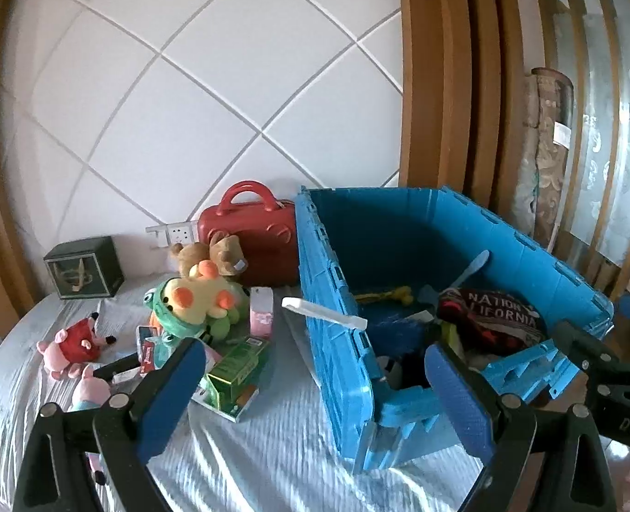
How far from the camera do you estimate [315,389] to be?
51.2cm

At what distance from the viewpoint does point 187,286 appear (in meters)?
0.521

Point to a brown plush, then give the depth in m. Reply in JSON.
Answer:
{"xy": [212, 252], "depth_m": 0.642}

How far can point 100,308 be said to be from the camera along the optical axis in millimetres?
702

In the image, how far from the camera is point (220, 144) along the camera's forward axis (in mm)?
758

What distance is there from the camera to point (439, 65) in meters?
0.652

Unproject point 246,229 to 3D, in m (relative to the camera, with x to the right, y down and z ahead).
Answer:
(-0.177, -0.069, 0.715)

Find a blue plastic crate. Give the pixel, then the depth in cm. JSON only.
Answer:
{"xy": [341, 356], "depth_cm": 24.8}

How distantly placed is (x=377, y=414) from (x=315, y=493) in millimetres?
293

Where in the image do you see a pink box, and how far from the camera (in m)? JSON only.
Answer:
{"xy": [262, 311], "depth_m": 0.555}

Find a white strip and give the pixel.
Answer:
(323, 312)

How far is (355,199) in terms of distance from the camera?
687 millimetres

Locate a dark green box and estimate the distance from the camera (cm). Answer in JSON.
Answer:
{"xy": [83, 268], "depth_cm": 68.6}

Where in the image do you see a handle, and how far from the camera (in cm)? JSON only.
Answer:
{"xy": [225, 202], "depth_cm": 72.2}

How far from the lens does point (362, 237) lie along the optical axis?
2.383 ft

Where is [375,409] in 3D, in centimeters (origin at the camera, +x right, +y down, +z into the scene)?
(4.4, 11.0, 18.0)

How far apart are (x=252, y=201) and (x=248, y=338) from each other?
415mm

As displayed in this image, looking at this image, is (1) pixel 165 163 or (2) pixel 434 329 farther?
(1) pixel 165 163

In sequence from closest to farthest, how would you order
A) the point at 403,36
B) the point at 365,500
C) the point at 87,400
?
the point at 365,500 → the point at 87,400 → the point at 403,36

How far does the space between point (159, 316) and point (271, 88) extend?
0.666 metres

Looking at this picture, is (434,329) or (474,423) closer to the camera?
(474,423)

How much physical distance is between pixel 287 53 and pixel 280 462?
0.973 m

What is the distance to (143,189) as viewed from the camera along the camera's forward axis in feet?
2.479
